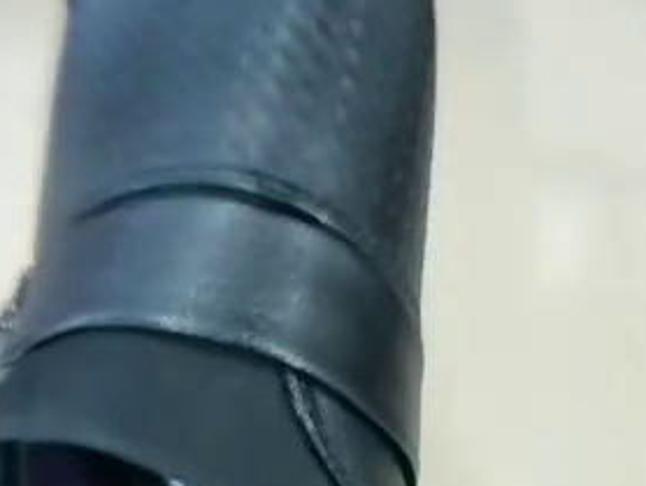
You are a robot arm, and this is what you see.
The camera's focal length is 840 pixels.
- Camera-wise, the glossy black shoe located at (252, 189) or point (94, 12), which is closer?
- The glossy black shoe located at (252, 189)
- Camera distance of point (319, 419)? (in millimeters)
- Around 102 mm
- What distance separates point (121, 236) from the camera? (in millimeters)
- Around 112 mm
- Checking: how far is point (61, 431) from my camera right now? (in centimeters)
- Around 9.9 cm
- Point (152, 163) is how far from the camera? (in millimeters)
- Around 118 mm
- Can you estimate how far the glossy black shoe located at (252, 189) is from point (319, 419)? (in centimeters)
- Around 3.3 cm
